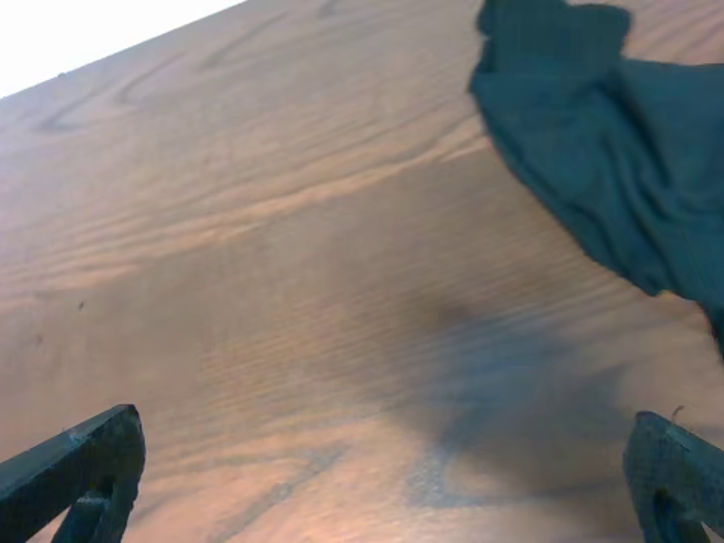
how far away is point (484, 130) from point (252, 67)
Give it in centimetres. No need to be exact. About 26 centimetres.
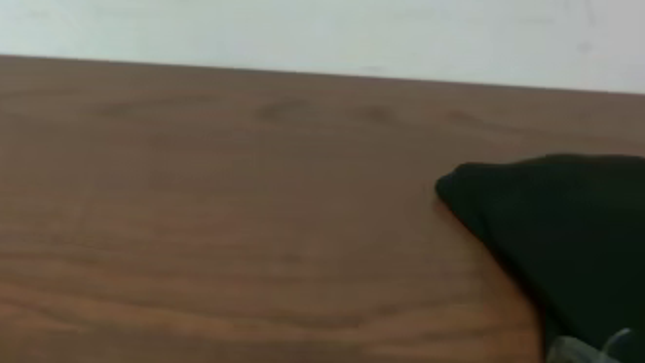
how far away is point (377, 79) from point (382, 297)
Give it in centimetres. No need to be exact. About 30 centimetres.
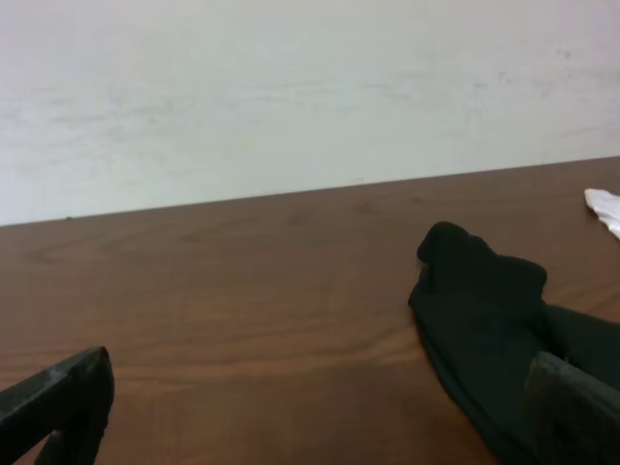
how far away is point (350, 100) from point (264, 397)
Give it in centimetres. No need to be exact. About 41 centimetres.
